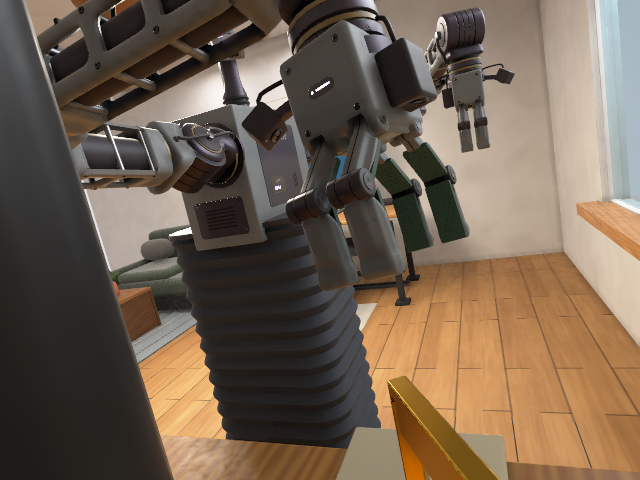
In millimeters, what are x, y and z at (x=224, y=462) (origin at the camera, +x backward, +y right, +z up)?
(-713, -170, -396)

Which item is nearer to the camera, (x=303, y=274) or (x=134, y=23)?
(x=134, y=23)

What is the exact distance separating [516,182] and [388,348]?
2.220 m

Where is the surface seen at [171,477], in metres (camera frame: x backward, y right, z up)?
(-0.077, -0.029, -0.046)

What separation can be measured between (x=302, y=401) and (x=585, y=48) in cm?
257.8

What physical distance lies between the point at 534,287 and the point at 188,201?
3.007 metres

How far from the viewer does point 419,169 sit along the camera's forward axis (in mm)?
307

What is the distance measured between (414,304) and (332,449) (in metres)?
2.719

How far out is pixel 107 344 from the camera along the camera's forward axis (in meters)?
0.064

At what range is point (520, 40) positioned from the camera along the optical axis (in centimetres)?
352.7

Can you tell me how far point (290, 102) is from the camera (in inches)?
10.18

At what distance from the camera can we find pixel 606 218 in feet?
6.680

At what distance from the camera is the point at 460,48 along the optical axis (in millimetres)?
775

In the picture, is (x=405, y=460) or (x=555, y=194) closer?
(x=405, y=460)

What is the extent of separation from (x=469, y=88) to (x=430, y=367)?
189.2 centimetres

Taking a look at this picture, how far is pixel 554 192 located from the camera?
3717mm

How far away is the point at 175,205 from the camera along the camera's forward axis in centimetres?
525.3

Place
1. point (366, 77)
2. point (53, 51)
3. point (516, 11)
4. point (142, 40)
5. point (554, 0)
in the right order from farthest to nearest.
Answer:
point (516, 11) → point (554, 0) → point (53, 51) → point (142, 40) → point (366, 77)

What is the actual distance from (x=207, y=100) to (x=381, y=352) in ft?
11.872

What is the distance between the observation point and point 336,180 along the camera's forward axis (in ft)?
0.683

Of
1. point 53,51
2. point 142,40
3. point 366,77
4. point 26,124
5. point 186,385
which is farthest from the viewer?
point 186,385

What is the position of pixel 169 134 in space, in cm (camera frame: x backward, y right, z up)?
(-68.1, -25.6, 17.9)

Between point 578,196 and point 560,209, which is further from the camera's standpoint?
point 560,209
